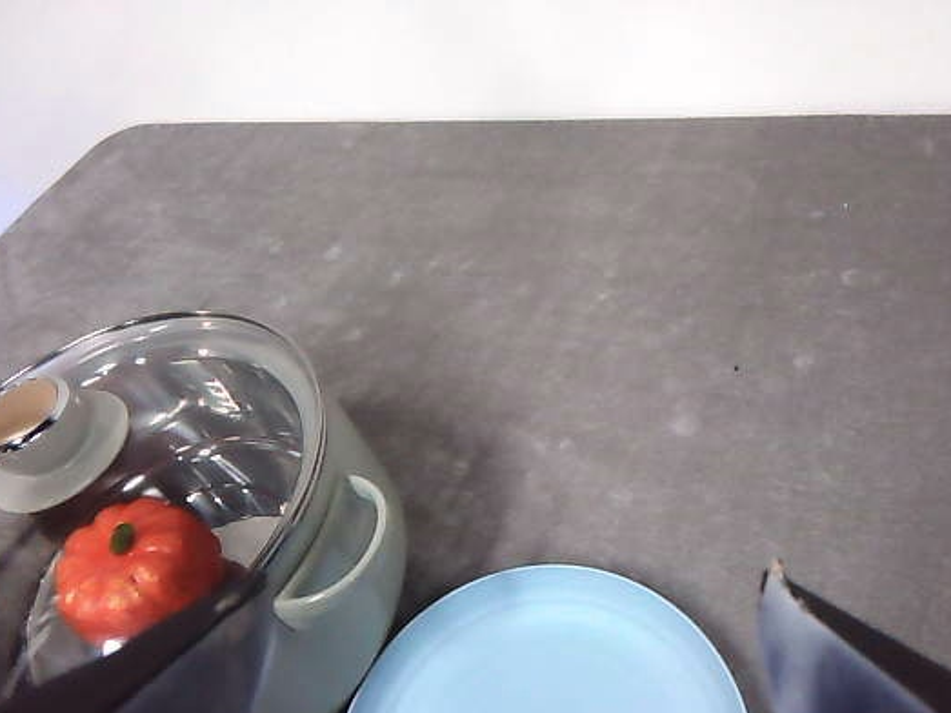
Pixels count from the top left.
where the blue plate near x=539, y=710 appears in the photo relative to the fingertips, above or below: below
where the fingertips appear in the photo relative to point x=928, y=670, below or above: above
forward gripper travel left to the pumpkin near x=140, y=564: 23.6 centimetres
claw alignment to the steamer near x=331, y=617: left by 8.4 centimetres / down by 14.1 centimetres
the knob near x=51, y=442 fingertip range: 29.7 centimetres
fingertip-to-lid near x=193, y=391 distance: 38.6 centimetres
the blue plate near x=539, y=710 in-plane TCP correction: right by 1.2 centimetres / down by 20.9 centimetres
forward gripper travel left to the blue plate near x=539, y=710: 22.2 centimetres
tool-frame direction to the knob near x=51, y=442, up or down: down
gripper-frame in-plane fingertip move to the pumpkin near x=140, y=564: left by 18.2 centimetres / down by 13.2 centimetres
